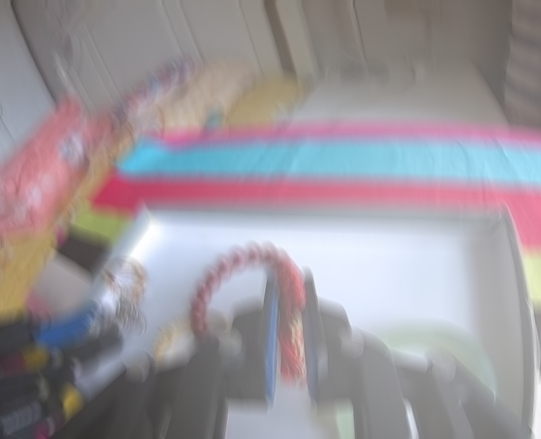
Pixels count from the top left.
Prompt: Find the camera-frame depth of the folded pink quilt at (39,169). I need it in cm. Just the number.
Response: 78.3

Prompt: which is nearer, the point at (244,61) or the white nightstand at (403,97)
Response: white nightstand at (403,97)

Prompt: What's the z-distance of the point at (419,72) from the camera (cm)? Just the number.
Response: 63.0

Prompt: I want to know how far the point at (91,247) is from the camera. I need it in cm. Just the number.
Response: 29.4

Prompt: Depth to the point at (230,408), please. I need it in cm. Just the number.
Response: 13.6

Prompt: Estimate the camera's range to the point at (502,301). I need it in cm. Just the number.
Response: 11.8

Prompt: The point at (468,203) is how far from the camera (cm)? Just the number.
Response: 18.3

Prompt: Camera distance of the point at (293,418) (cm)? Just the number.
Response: 12.4

